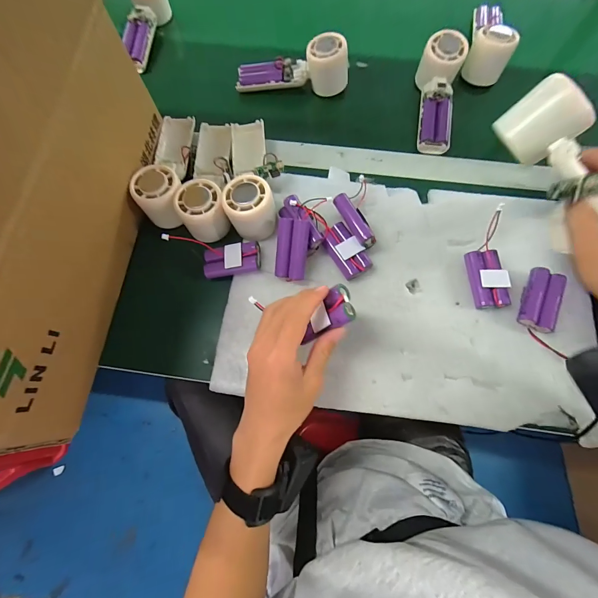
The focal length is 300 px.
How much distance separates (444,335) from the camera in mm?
334

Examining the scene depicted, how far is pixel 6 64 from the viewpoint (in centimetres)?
19.3

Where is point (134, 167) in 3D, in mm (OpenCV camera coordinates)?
(-193, -153, 355)

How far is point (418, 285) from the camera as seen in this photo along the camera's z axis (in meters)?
0.359

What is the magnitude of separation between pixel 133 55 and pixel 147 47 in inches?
1.22

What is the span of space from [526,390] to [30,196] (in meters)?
0.480

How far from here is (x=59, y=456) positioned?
95.9cm

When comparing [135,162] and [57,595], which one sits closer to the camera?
[135,162]

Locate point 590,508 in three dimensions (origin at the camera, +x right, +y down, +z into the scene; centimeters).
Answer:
(84.0, 60.3, 87.2)

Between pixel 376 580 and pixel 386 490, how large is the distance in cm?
12.7

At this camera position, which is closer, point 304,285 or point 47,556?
point 304,285

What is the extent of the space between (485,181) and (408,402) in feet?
0.940

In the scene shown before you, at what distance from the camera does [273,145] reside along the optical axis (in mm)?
422

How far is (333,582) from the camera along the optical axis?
28.8 centimetres

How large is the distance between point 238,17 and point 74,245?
1.793 ft

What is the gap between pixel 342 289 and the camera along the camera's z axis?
272 millimetres

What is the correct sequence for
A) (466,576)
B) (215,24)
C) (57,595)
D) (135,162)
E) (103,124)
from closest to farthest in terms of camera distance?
(466,576) → (103,124) → (135,162) → (215,24) → (57,595)

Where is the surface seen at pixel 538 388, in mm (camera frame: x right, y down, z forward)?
(252, 94, 319)

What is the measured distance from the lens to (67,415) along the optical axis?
0.301m

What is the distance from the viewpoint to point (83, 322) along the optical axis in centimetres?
29.7

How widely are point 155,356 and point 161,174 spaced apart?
0.706 feet

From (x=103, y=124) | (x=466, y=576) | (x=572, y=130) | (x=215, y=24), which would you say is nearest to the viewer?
(x=466, y=576)

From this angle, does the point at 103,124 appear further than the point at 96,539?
No
